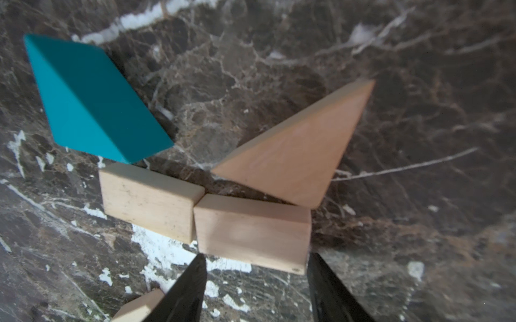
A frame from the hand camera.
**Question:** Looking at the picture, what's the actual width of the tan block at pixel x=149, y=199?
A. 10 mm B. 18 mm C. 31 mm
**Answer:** C

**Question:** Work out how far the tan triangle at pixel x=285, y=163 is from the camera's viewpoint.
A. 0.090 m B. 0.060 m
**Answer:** B

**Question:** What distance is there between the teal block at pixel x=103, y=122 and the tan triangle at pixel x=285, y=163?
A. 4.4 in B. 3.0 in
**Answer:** B

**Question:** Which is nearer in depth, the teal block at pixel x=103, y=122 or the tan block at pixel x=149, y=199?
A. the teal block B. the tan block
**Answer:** A

